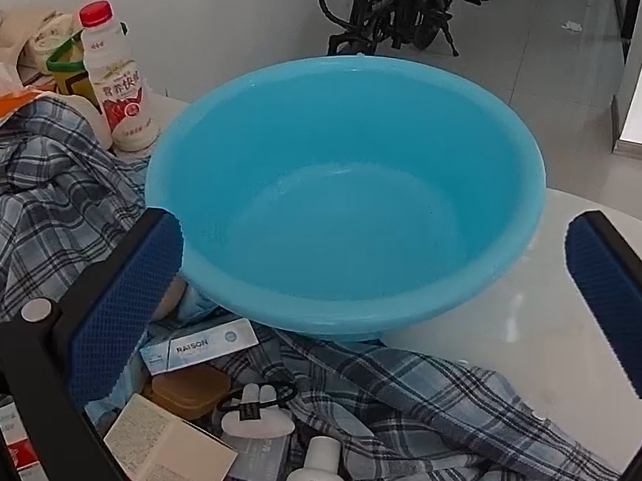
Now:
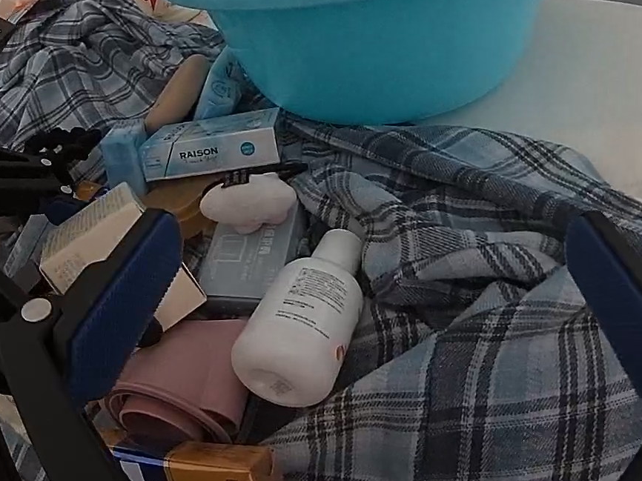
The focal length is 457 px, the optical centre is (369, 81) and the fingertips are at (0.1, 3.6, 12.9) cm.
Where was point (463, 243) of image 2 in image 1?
[417, 470]
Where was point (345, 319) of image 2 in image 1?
out of view
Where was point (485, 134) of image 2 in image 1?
[431, 364]
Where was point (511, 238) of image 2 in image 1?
[448, 463]
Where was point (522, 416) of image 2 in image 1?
out of view
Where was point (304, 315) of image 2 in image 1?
out of view
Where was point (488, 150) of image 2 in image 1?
[433, 379]
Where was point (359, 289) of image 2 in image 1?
out of view
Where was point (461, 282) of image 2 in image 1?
out of view
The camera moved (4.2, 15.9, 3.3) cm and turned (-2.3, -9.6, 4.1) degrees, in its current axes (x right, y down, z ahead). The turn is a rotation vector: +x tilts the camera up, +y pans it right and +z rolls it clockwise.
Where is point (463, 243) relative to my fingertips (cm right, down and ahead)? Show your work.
Match in image 1: (417, 470)
Lens distortion: too large to triangulate
Estimated depth ~ 16.3 cm
Right of the camera ~ 3.6 cm
Down from the camera ~ 6.2 cm
From the fingertips = (right, down, depth) - fingertips = (3.6, 6.2, 16.3) - (0.1, 3.6, 12.9) = (3.5, 2.6, 3.4) cm
Would the fingertips close on that exact spot? no
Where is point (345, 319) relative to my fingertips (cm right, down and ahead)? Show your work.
Match in image 1: out of view, so can't triangulate
Estimated depth ~ 15.7 cm
Right of the camera ~ -0.9 cm
Down from the camera ~ 9.1 cm
From the fingertips = (right, down, depth) - fingertips = (-0.9, 9.1, 15.7) - (0.1, 3.6, 12.9) = (-1.0, 5.5, 2.8) cm
Would the fingertips close on that exact spot? no
